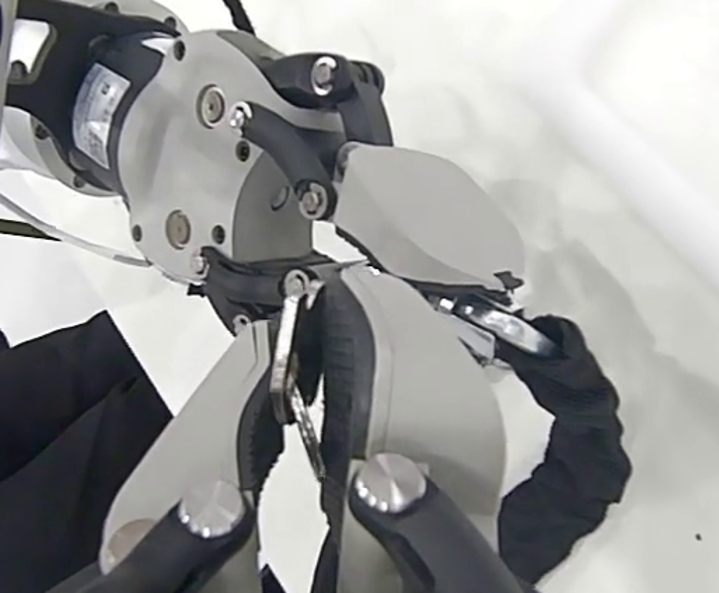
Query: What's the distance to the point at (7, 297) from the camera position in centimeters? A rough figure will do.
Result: ~182 centimetres
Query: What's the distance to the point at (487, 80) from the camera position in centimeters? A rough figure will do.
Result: ~30 centimetres
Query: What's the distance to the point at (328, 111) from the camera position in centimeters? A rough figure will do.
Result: ~18 centimetres
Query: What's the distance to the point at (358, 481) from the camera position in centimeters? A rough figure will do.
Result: ~9 centimetres
